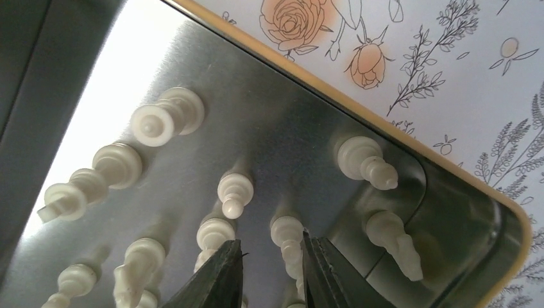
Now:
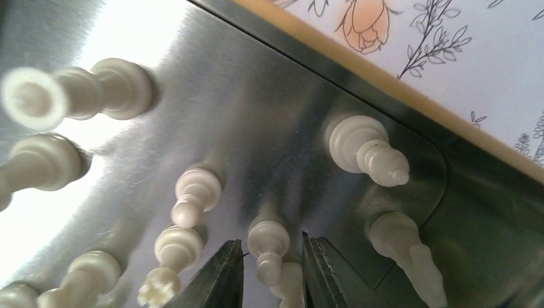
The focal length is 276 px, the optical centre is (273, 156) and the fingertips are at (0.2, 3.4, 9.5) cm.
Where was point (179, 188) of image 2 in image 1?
[221, 189]
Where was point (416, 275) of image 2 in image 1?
[401, 258]
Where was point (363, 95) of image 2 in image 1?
[364, 121]
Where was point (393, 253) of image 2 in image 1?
[384, 241]
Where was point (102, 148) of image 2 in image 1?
[161, 155]
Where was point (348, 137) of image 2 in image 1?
[353, 153]
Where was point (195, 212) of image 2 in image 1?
[240, 206]
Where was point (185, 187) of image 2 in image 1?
[226, 188]
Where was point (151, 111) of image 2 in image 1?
[202, 128]
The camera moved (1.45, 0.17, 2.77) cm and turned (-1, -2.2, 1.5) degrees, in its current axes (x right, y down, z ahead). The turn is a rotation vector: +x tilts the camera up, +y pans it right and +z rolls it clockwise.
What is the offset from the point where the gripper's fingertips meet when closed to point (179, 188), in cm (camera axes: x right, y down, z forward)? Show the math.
In image 1: (221, 189)
Lens distortion: small
With the camera's turn undone = (221, 189) rotated by (1, 2.2, -1.5) degrees = (233, 185)
Shift in x = 233 - 179 = 54 px
Pixels from centre = 233 - 273 = -40 px
Depth = (focal length × move right - pixels from centre × move ahead) / shift = (276 × 1.45 - (-40) × 2.77) / 54 = (400.2 - (-110.8)) / 54 = 511 / 54 = 9.5 cm
Right of the camera = (x - centre x) × depth / focal length = (179 - 273) × 9.5 / 276 = -3.2 cm
Down from the camera = (y - centre y) × depth / focal length = (188 - 156) × 9.5 / 276 = 1.1 cm
From the fingertips = (right, down, depth) - fingertips = (-3.2, 1.1, 9.5) - (0.2, 3.4, 9.5) = (-3.4, -2.3, 0.0) cm
Would the fingertips close on that exact spot? no
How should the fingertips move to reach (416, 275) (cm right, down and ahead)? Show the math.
In image 1: (401, 258)
Lens distortion: small
With the camera's turn undone = (401, 258) rotated by (1, 2.2, -1.5) degrees = (416, 251)
Shift in y = 251 - 275 = -24 px
Pixels from centre = 251 - 156 = 95 px
Depth = (focal length × move down - pixels from centre × move ahead) / shift = (276 × 0.17 - 95 × 2.77) / (-24) = (46.92 - 263.15) / (-24) = -216.23 / (-24) = 9.0 cm
Right of the camera = (x - centre x) × depth / focal length = (416 - 273) × 9.0 / 276 = 4.7 cm
Down from the camera = (y - centre y) × depth / focal length = (275 - 156) × 9.0 / 276 = 3.9 cm
From the fingertips = (right, down, depth) - fingertips = (4.7, 3.9, 9.0) - (0.2, 3.4, 9.5) = (4.5, 0.5, -0.5) cm
Would the fingertips close on that exact spot? maybe
